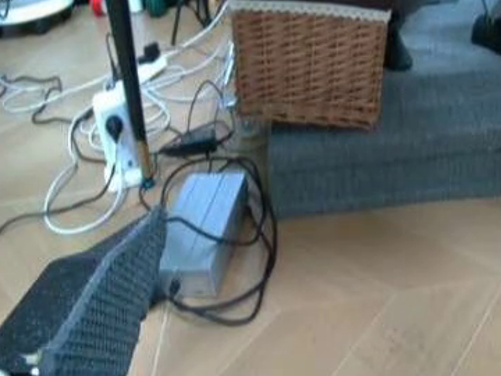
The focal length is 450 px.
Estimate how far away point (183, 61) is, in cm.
164.9
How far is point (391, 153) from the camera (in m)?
0.89
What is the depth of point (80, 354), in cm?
7.9
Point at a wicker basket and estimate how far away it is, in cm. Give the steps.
Pixel: (308, 56)
Edges: (236, 57), (382, 69)
Size in pixels = √((382 − 236)² + (69 − 57)²) = 146 px
True size ≈ 28.2 cm
Depth = focal length × true size ÷ size in pixels = 450 × 28.2 ÷ 146 = 86.9 cm
